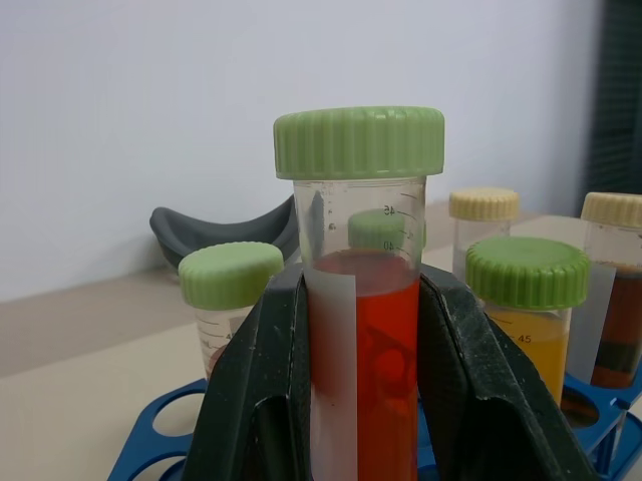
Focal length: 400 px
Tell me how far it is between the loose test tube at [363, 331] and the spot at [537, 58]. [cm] Somewhere around 95.7cm.
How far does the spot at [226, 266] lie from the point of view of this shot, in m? About 0.125m.
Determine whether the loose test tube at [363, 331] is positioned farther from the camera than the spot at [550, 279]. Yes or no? no
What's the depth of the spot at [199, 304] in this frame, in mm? That's 126mm.
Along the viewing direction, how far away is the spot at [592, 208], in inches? Roughly 6.6in from the viewpoint.
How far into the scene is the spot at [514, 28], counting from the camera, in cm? Its depth is about 77.3cm.
